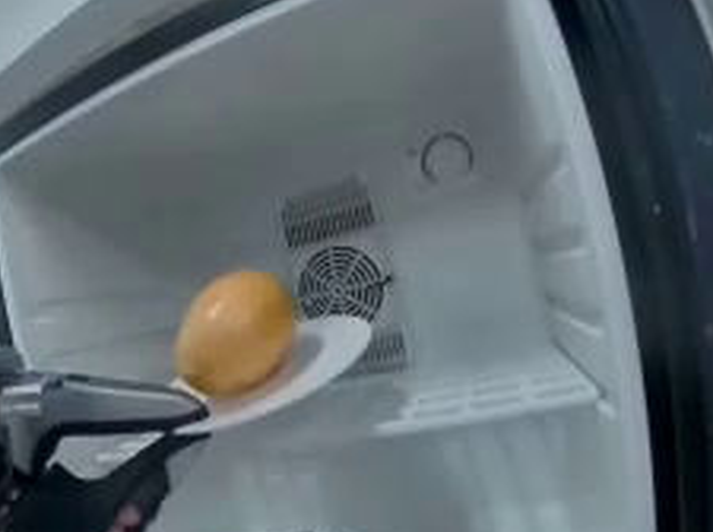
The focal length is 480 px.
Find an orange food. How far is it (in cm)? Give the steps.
Position in the image: (236, 334)
Edges: (189, 310), (282, 357)
Size in pixels = sqrt((282 - 189)^2 + (357 - 310)^2) = 104 px
True size ≈ 6.0 cm
Distance = focal length * true size / size in pixels = 480 * 6.0 / 104 = 27.7 cm
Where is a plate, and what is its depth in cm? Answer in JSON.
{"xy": [327, 346], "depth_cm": 28.5}
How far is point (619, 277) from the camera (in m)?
0.185
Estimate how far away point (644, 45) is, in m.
0.129
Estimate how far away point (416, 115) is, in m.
0.386
